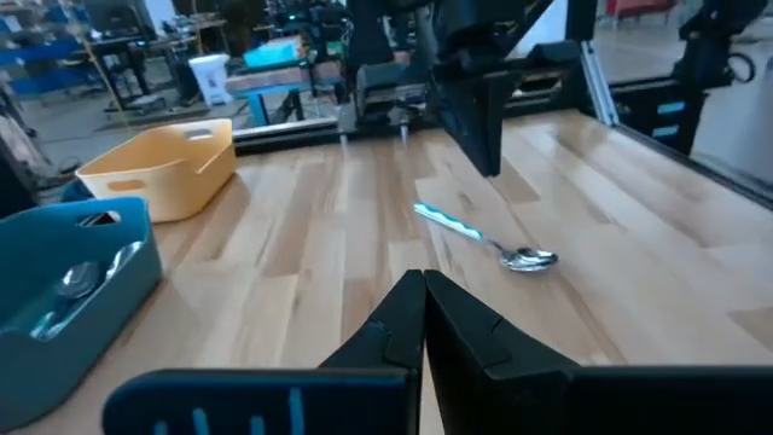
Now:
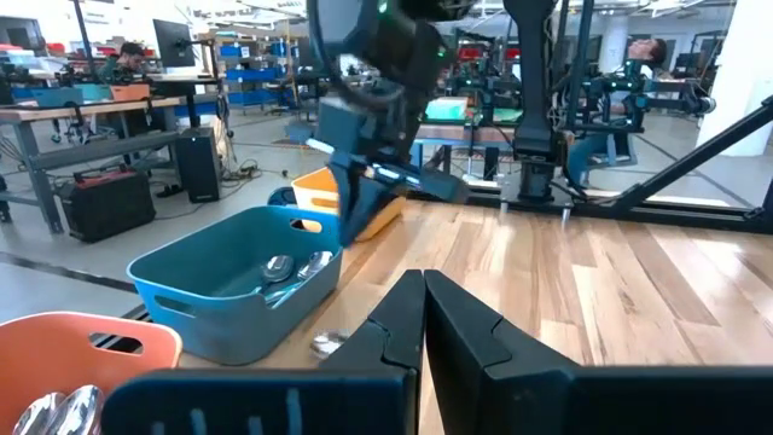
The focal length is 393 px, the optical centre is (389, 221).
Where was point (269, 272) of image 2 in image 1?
[66, 289]
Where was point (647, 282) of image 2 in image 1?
[482, 177]
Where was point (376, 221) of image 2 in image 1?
[201, 190]
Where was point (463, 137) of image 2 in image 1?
[301, 78]
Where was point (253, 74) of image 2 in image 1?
[37, 51]
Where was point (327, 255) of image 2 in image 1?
[138, 245]
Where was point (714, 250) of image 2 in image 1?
[532, 134]
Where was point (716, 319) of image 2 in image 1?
[538, 195]
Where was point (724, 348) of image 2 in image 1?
[546, 219]
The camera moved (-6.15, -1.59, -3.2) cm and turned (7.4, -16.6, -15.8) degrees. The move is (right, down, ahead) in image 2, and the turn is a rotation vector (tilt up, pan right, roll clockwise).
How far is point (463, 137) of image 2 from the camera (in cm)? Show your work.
In image 1: (301, 78)
Lens distortion: small
Without the rotation = (301, 78) rotated by (-7.4, 16.6, 15.8) degrees = (450, 132)
Parallax in x = 450 - 463 = -13 px
Pixels from centre = 450 - 389 = 61 px
Depth = (focal length × move right - pixels from centre × move ahead) / parallax = (393 × (-6.15) - 61 × (-3.2)) / (-13) = (-2416.95 - (-195.2)) / (-13) = -2221.75 / (-13) = 170.9 cm
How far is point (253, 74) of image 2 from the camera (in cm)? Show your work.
In image 1: (37, 51)
Lens distortion: small
Without the rotation = (37, 51) rotated by (-7.4, 16.6, 15.8) degrees = (252, 73)
Parallax in x = 252 - 253 = -1 px, too small to triangulate
Estimated depth ≈ 512.4 cm
